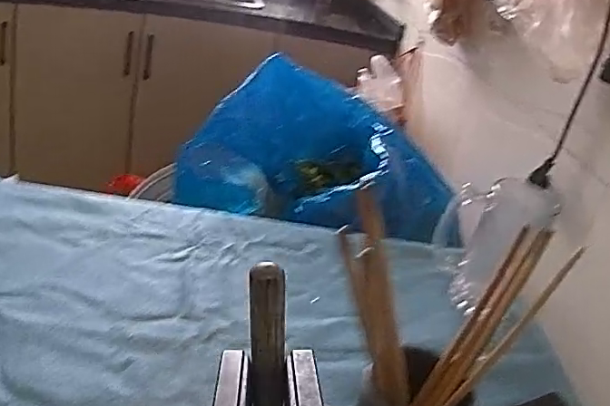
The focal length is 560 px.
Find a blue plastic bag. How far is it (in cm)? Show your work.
Location: (285, 117)
Edges: (203, 125), (428, 160)
Apparent span = √((428 - 203)² + (160 - 125)²) = 228 px
Physical span ≈ 37.8 cm
Distance = focal length · physical span / apparent span = 560 · 37.8 / 228 = 92.8 cm
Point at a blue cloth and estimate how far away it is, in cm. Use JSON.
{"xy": [28, 362], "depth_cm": 42.3}
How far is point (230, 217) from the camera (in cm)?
67.8
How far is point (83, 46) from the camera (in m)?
1.430
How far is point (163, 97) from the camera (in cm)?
153.3
